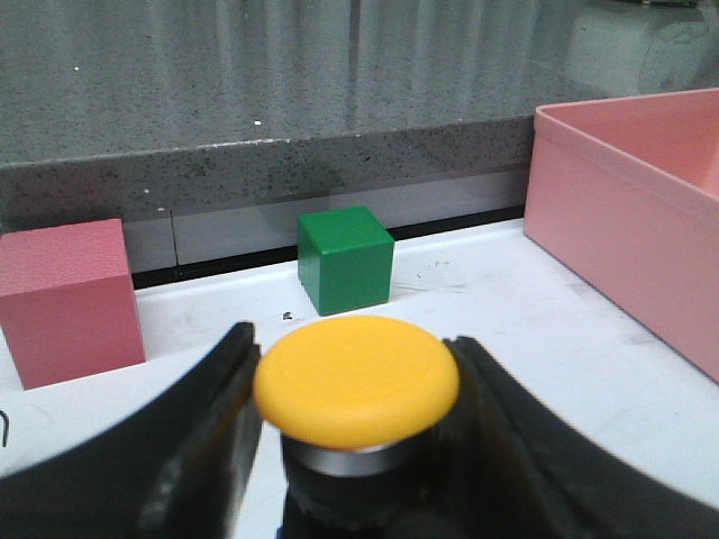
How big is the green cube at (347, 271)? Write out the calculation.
Physical size ≈ 6.5 cm
Edge pixels: (339, 210), (353, 308)
Size in pixels = √((353 - 339)² + (308 - 210)²) = 99 px
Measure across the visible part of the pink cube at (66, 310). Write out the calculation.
Physical size ≈ 8.2 cm
Edge pixels: (53, 228), (78, 376)
Size in pixels = √((78 - 53)² + (376 - 228)²) = 150 px
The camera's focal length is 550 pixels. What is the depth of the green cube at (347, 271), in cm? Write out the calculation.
Distance from the camera = focal length × physical size / size in pixels = 550 × 6.5 / 99 = 36.1 cm
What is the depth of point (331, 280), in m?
0.34
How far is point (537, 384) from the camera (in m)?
0.31
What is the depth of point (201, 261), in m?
0.38
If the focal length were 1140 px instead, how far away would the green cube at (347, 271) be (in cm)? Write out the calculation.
Distance from the camera = focal length × physical size / size in pixels = 1140 × 6.5 / 99 = 74.8 cm
